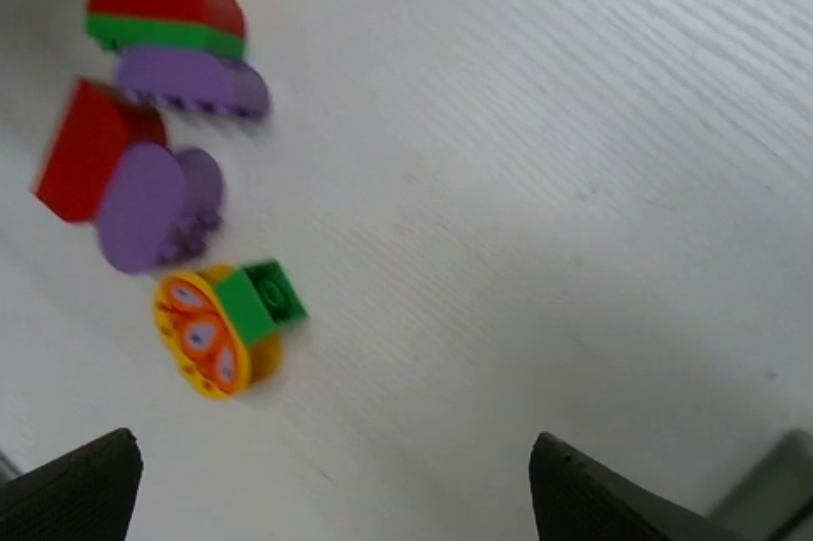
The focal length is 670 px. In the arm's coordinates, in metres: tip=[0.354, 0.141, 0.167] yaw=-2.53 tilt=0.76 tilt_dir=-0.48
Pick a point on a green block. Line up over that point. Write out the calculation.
Green block: at (115, 29)
Going straight down, the gripper lands at: (491, 336)
Error right in the image ≈ -0.160 m
Error up in the image ≈ 0.127 m
Image right, in the arm's axes = (cos(yaw), sin(yaw)) = (cos(-2.53), sin(-2.53)) = (-0.819, -0.574)
Image up, in the arm's axes = (-sin(yaw), cos(yaw)) = (0.574, -0.819)
Move = error right × image right + error up × image up = -0.160 × (-0.819, -0.574) + 0.127 × (0.574, -0.819) = (0.204, -0.012) m
Target = tip + move = (0.354, 0.141) + (0.204, -0.012) = (0.558, 0.129) m
Length of the move = √(0.204² + (-0.012)²) = 0.204 m
Lined up before moving (within 0.02 m)? 0.204 ≥ 0.02, so no
